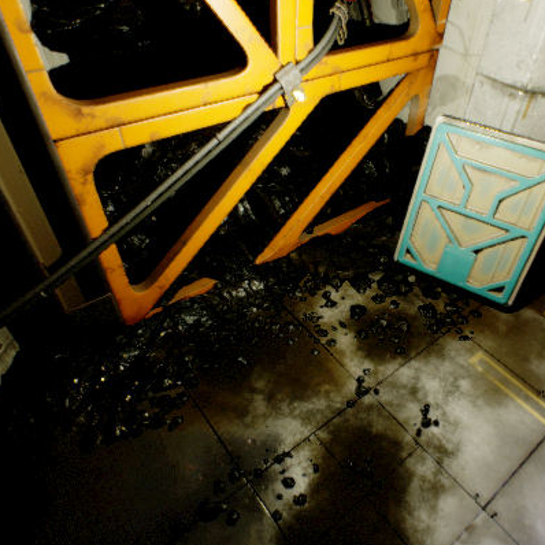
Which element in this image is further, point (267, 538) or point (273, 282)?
point (273, 282)

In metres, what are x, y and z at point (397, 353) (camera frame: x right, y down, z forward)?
(1.47, 0.95, 4.96)

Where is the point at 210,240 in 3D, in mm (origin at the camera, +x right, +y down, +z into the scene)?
(-766, -410, 5788)

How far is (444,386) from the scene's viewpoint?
15.2ft

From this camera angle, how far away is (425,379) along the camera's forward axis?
185 inches

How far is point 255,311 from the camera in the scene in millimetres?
5522

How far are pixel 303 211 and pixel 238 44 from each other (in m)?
2.30

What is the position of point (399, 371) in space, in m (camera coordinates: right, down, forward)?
(1.44, 1.12, 4.79)

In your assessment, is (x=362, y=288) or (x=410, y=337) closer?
(x=410, y=337)

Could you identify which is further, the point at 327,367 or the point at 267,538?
the point at 327,367

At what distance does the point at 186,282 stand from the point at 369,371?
244 centimetres

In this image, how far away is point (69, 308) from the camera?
4734 millimetres

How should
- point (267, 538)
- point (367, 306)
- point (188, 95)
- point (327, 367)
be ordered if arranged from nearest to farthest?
1. point (267, 538)
2. point (188, 95)
3. point (327, 367)
4. point (367, 306)

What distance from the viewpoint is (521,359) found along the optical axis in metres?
4.82

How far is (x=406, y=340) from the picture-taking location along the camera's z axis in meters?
5.10

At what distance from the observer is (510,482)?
386cm

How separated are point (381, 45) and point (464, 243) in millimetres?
2540

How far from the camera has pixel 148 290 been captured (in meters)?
5.02

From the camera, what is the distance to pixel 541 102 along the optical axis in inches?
171

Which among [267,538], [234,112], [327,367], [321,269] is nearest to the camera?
[267,538]

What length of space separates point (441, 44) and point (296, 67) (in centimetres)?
242

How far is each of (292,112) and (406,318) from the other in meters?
2.79

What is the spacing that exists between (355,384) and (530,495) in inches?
76.0
